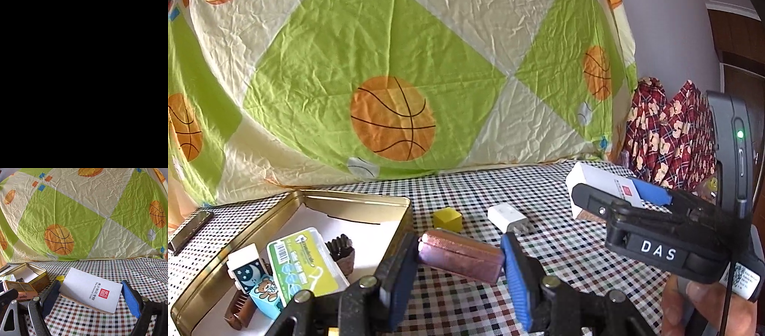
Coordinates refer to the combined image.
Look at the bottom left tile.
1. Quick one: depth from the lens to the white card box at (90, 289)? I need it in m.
0.097 m
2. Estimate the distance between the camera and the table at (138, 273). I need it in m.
0.276 m
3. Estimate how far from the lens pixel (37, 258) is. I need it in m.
0.485 m
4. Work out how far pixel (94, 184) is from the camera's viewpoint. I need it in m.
0.318 m
